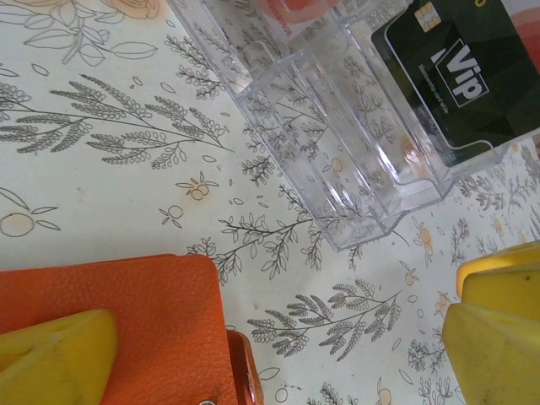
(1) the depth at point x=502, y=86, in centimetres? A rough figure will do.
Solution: 16 centimeters
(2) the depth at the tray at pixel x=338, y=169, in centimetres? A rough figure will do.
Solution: 20 centimeters
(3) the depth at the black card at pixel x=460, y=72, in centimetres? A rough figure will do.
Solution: 16 centimeters
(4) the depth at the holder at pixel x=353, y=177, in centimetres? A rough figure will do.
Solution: 21 centimeters
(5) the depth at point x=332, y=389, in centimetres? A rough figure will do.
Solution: 16 centimeters
